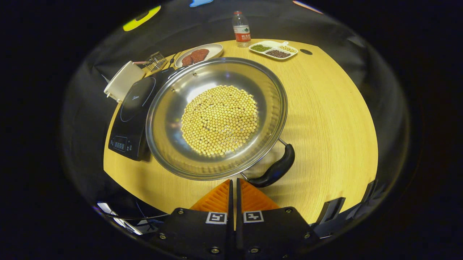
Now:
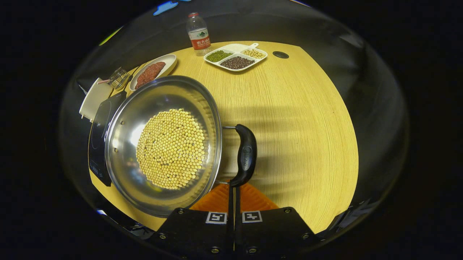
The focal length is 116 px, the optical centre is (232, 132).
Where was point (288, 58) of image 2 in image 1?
[312, 55]
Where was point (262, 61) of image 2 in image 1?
[295, 54]
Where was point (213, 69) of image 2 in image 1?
[259, 57]
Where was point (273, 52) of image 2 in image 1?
[300, 50]
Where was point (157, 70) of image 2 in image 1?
[203, 55]
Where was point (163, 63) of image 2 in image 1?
[207, 50]
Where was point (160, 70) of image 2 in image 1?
[206, 55]
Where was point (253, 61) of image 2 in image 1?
[289, 54]
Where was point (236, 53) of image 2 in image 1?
[274, 47]
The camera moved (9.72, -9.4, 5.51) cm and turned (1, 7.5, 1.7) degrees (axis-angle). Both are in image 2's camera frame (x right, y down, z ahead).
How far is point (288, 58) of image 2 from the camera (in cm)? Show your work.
Same point in image 1: (312, 55)
Lens distortion: too large to triangulate
Estimated depth ~ 26.3 cm
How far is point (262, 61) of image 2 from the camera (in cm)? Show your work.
Same point in image 1: (295, 54)
Lens distortion: too large to triangulate
Estimated depth ~ 26.3 cm
